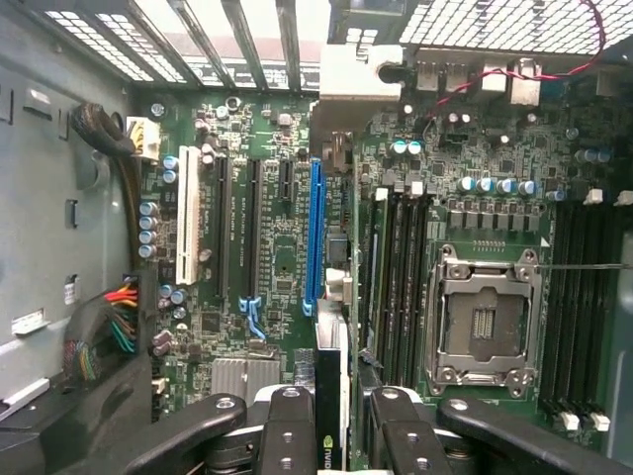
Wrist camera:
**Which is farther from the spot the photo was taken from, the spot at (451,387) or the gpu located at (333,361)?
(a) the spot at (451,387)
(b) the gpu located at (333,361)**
a

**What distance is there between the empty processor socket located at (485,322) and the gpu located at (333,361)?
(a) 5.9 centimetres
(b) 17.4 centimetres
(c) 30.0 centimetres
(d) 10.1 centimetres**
b

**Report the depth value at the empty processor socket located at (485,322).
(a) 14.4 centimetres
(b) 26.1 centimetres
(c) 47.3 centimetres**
b

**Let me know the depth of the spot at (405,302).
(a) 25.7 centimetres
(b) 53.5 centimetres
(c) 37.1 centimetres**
a

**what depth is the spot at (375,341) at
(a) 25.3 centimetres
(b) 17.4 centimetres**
a

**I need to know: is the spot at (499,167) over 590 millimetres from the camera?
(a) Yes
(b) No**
b

